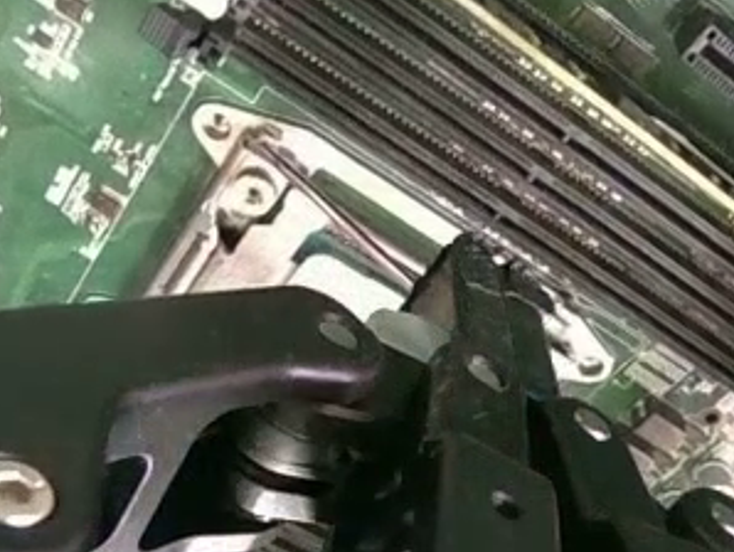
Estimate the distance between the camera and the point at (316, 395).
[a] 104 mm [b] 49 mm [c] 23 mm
a
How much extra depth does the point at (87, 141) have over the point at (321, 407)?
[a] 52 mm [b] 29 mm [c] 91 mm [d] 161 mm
c
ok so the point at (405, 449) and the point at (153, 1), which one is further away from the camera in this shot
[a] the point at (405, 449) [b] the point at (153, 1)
b
